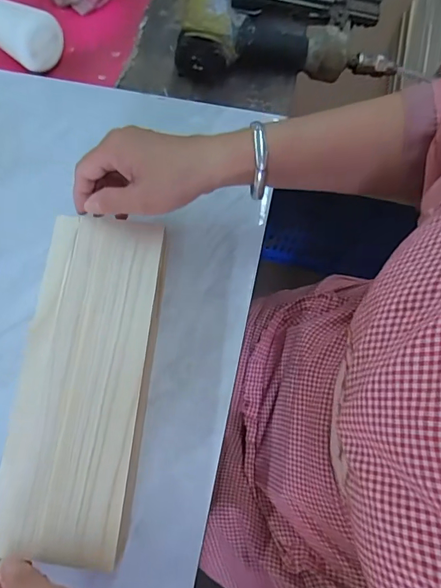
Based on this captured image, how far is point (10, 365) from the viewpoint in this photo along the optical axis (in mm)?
394

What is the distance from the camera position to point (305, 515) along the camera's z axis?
38.1cm

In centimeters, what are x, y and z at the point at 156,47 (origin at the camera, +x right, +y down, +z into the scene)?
(-8.7, -31.4, 53.2)

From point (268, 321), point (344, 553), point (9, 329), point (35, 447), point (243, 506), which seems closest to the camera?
point (35, 447)

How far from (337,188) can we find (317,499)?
27.1 centimetres

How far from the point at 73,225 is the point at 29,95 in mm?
223

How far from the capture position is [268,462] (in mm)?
430

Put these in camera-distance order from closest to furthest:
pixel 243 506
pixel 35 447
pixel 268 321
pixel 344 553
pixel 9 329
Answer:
1. pixel 35 447
2. pixel 344 553
3. pixel 9 329
4. pixel 243 506
5. pixel 268 321

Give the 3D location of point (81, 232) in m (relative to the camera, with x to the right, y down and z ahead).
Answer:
(-0.130, -0.056, 0.371)

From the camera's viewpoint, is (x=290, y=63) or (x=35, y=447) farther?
(x=290, y=63)

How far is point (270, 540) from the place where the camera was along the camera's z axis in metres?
0.419

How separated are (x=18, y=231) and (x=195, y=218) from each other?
0.197 meters

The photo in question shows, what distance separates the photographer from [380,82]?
0.537 meters

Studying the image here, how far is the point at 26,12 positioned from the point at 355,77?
40.1cm

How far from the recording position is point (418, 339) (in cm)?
20.8

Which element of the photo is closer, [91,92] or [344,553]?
[344,553]

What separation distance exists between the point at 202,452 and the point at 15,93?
0.459 meters

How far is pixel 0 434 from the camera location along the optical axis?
373 mm

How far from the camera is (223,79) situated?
50.5cm

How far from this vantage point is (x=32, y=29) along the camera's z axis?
475 millimetres

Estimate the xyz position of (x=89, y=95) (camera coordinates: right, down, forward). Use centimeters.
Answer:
(-16.1, -23.7, 48.7)

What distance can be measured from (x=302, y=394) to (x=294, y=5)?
18.50 inches

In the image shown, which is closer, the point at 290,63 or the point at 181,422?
the point at 181,422
